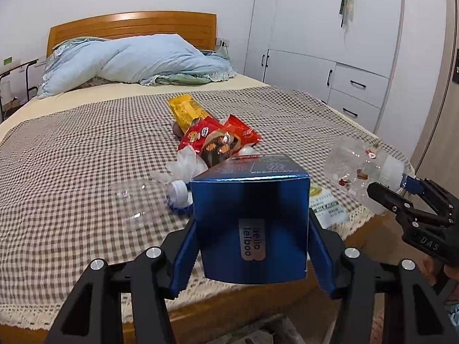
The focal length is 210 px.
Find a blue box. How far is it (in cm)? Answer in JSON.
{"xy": [249, 201], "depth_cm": 10.0}
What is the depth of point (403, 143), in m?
1.006
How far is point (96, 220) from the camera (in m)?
0.224
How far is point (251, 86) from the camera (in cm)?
120.3
